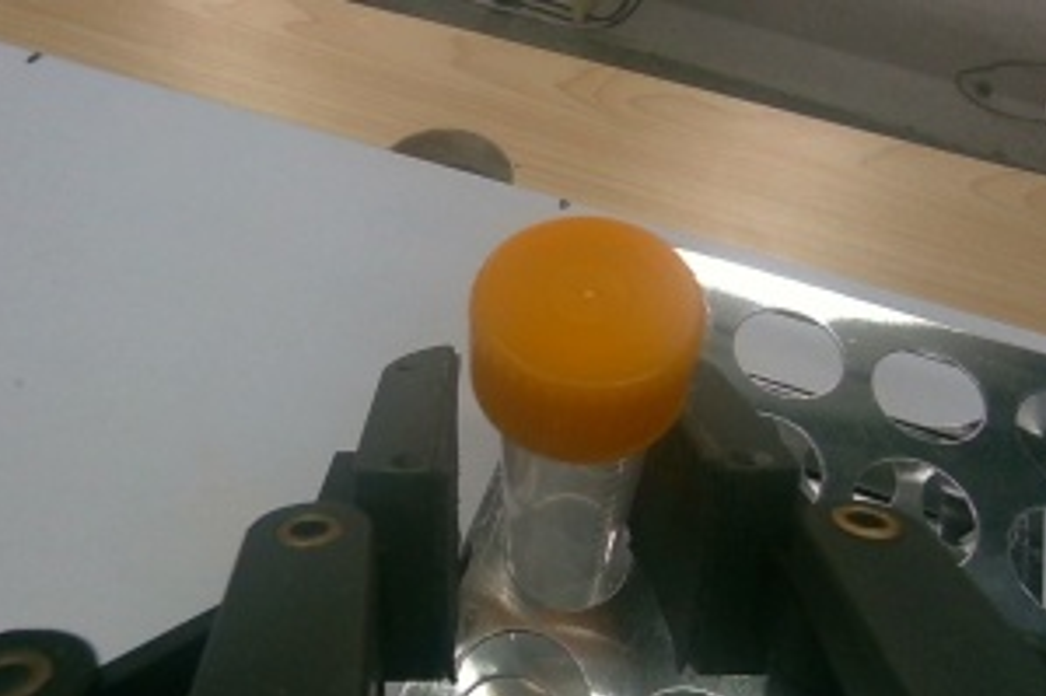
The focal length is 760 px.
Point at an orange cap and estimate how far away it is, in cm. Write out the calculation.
Position in the image: (585, 306)
Endpoints: (587, 218), (587, 459)
Size in pixels = 459 − 218 = 241 px
Actual size ≈ 2.0 cm
Depth = focal length × actual size / size in pixels = 760 × 2.0 / 241 = 6.3 cm
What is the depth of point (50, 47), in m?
0.31
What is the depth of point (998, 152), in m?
1.31
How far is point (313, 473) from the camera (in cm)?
19.7
